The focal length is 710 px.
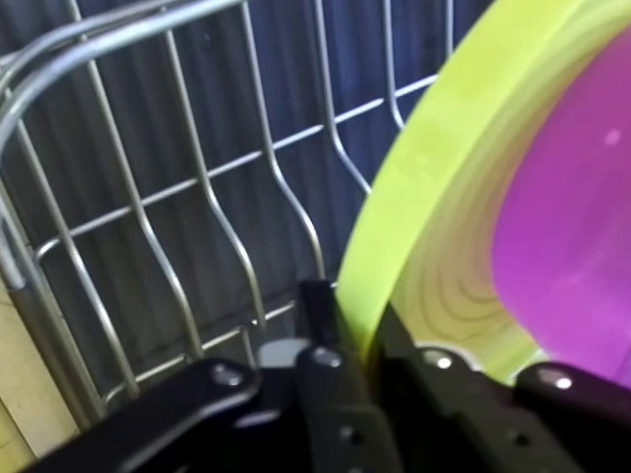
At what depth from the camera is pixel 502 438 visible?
10.1 centimetres

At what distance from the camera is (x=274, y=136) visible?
0.980 ft

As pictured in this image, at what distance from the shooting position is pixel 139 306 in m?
0.30

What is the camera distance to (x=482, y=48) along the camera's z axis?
0.13 meters

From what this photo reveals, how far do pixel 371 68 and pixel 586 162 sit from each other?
0.15 meters

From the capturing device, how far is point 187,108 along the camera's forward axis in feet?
0.89

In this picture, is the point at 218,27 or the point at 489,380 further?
the point at 218,27

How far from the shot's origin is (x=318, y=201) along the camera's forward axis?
1.072ft

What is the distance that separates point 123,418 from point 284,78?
20.6 cm

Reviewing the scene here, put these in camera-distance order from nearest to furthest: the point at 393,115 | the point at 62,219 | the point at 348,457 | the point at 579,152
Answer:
1. the point at 348,457
2. the point at 579,152
3. the point at 62,219
4. the point at 393,115

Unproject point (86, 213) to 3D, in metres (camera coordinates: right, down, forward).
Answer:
(-0.090, -0.009, 0.270)

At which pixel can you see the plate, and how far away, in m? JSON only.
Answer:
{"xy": [436, 159], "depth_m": 0.134}

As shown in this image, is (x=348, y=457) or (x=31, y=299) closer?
(x=348, y=457)

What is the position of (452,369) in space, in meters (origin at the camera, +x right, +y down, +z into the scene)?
(0.023, 0.024, 0.129)

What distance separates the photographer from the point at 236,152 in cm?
29.3

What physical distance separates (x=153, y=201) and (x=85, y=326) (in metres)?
0.06

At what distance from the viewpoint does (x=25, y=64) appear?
0.643 ft

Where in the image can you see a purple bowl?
(629, 199)

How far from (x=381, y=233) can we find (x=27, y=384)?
275 mm
